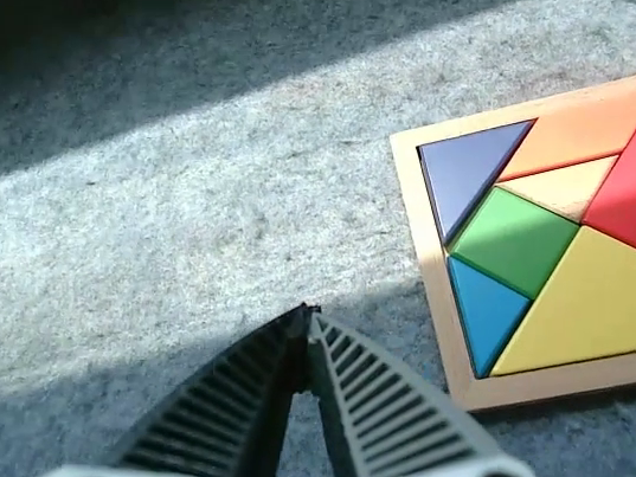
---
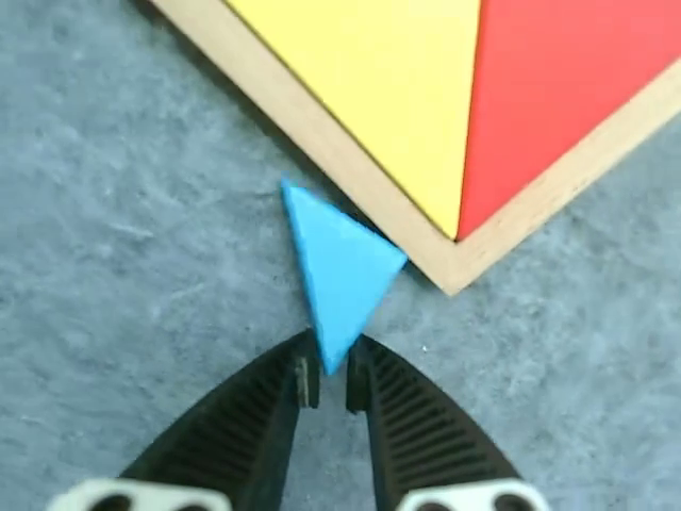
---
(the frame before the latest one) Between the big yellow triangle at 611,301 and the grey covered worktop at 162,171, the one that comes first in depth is the big yellow triangle.
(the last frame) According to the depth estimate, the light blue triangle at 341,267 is 10.8 cm from the camera.
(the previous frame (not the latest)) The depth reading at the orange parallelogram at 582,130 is 22.7 cm.
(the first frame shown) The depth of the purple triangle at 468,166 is 23.2 cm.
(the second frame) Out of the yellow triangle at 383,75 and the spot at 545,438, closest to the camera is the yellow triangle at 383,75.
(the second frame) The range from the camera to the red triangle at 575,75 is 9.3 cm.
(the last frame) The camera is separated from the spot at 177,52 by 10.3 cm.
